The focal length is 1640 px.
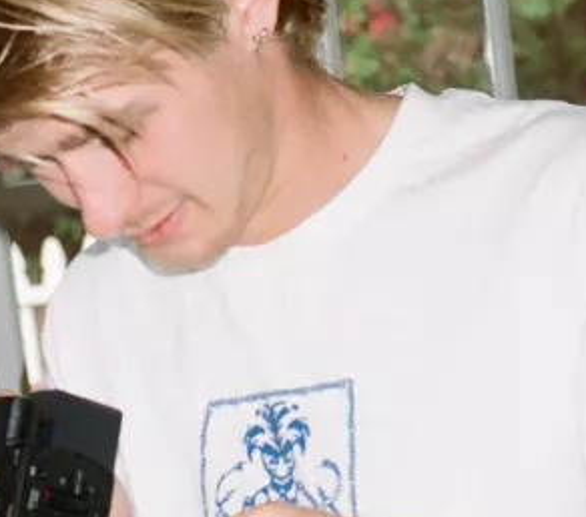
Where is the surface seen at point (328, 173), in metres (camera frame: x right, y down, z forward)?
(0.02, -0.06, 1.08)

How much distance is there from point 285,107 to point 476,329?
204mm

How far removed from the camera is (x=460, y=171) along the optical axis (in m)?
1.04

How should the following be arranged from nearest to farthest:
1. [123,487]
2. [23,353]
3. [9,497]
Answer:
[9,497] → [123,487] → [23,353]

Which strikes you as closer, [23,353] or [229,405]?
[229,405]

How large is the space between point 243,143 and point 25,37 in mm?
172

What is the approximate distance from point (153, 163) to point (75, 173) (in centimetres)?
5

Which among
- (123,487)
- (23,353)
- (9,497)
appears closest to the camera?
(9,497)

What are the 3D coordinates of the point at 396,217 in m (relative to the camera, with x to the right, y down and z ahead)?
(0.07, -0.03, 1.05)

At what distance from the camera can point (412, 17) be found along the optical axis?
8.41ft

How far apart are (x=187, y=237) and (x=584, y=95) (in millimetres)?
1700

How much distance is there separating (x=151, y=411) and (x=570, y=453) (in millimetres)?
305

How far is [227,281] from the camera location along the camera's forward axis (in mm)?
1100

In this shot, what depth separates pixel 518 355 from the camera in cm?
98

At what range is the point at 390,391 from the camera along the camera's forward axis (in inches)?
39.8

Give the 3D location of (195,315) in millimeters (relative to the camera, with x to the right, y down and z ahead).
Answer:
(-66, 39, 1114)

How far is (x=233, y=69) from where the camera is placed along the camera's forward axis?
3.38 feet

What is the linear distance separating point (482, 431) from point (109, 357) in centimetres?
30

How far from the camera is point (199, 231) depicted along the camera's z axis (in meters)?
1.03

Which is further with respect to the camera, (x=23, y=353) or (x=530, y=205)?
(x=23, y=353)

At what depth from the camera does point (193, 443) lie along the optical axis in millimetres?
1096

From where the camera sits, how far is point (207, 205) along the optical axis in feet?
3.35

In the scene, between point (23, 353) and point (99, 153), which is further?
point (23, 353)
